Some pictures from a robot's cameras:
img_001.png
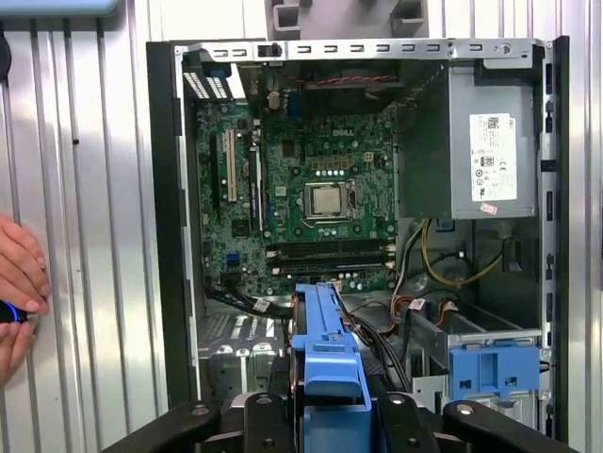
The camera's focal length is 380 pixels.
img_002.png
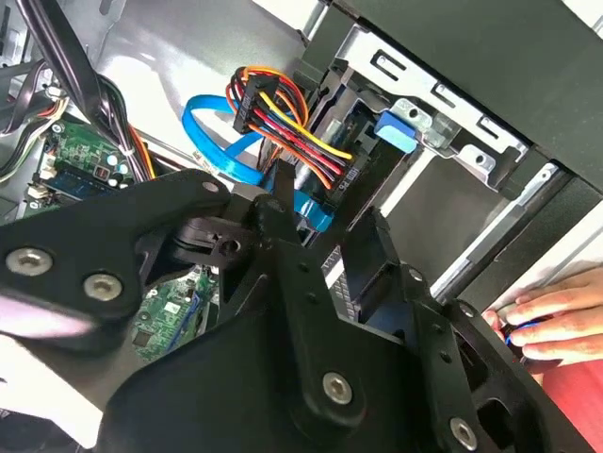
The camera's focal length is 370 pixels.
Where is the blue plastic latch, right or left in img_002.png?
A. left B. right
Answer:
B.
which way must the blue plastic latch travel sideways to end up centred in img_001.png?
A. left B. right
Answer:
A.
